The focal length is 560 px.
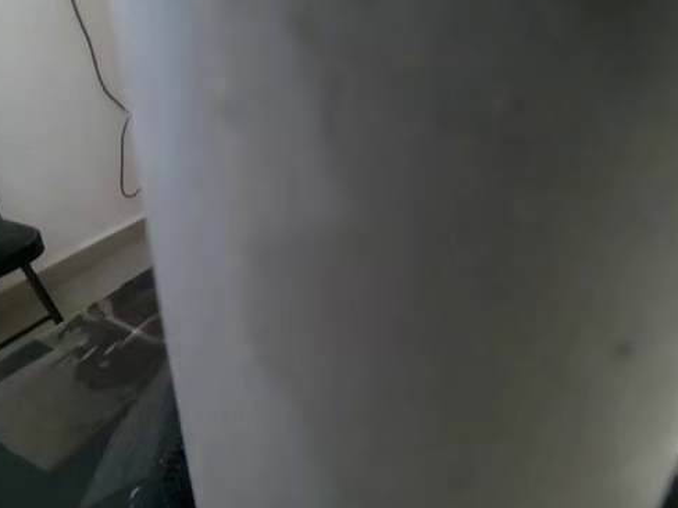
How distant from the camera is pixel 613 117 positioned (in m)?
0.044

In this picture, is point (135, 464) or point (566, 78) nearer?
point (566, 78)

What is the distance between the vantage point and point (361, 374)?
0.052 metres

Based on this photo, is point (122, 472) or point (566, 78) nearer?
point (566, 78)

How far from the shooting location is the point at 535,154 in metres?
0.045

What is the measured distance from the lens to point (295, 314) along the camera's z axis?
2.01 inches

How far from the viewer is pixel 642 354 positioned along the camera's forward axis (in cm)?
5.4

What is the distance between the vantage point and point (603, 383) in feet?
0.177

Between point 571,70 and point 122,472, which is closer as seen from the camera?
point 571,70

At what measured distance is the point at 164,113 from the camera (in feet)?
0.158

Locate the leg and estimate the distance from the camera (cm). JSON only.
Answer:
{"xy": [427, 231], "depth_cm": 4.7}

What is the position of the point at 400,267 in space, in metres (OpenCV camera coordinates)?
(0.005, 0.001, 0.048)

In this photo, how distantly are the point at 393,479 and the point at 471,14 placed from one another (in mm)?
43

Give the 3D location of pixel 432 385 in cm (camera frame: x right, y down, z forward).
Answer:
(0.9, 1.2, 5.3)

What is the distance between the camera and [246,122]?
0.149 ft

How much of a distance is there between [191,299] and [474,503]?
3.5cm
